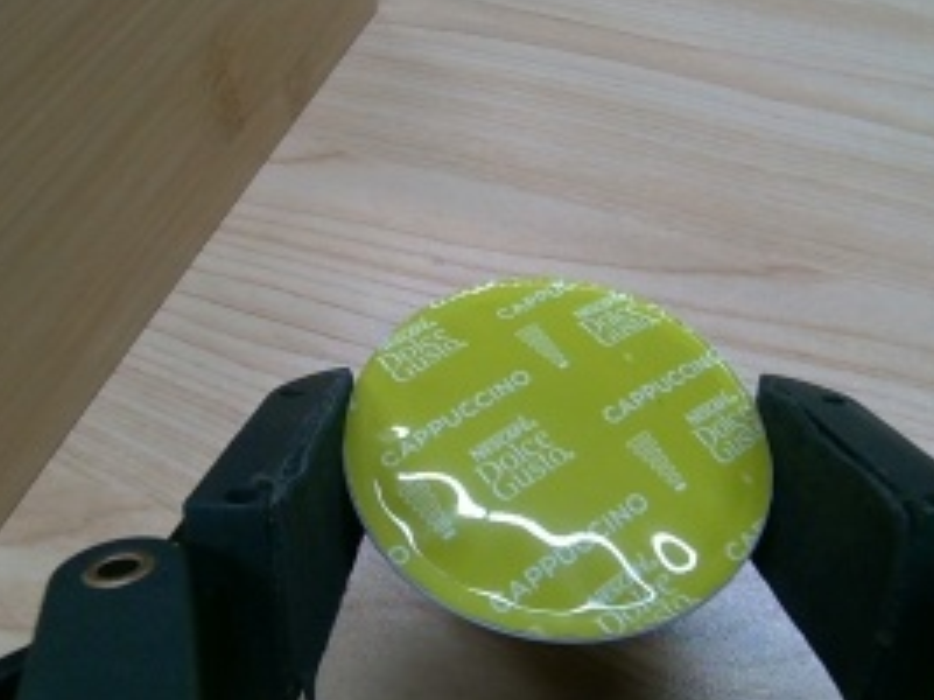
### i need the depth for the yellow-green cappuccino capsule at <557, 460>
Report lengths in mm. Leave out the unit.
82

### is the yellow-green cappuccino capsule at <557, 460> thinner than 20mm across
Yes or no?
No

